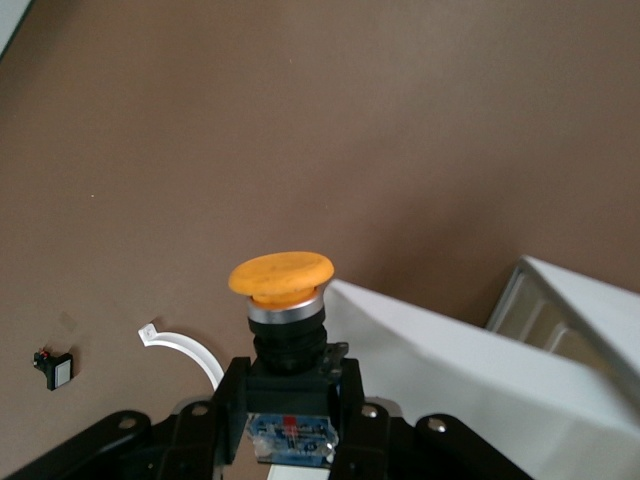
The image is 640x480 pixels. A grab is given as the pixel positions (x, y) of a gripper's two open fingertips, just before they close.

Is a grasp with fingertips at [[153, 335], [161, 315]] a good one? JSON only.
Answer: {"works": false, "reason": "finger_hits_object"}

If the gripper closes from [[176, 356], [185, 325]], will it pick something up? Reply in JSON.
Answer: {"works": true}

